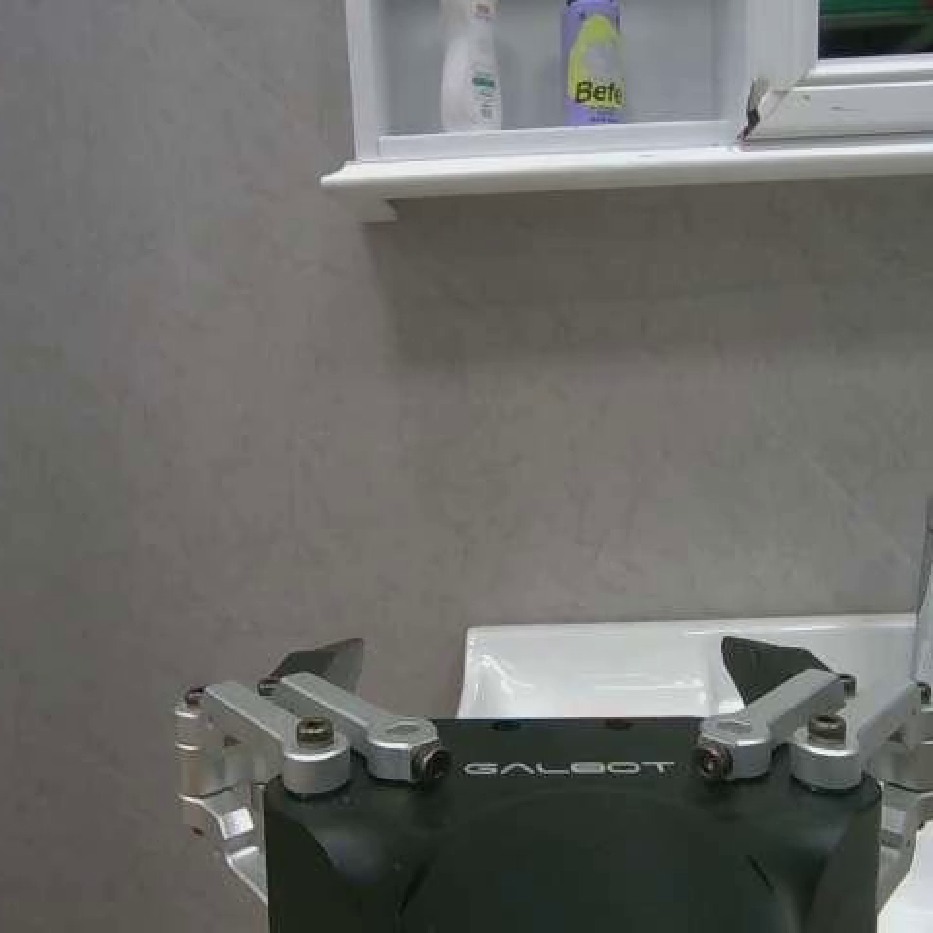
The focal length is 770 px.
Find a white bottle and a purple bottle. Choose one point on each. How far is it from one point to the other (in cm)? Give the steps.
White bottle: pixel (469, 78), depth ≈ 55.1 cm
Purple bottle: pixel (593, 96), depth ≈ 55.5 cm
Difference across the image ≈ 9.1 cm
Depth difference = 55.5 - 55.1 = 0.4 cm
Distance = sqrt(difference across the image^2 + depth difference^2) = sqrt(9.1^2 + 0.4^2) = 9.1 cm
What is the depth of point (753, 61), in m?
0.514
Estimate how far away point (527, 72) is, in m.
0.630
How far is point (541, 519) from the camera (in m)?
0.690
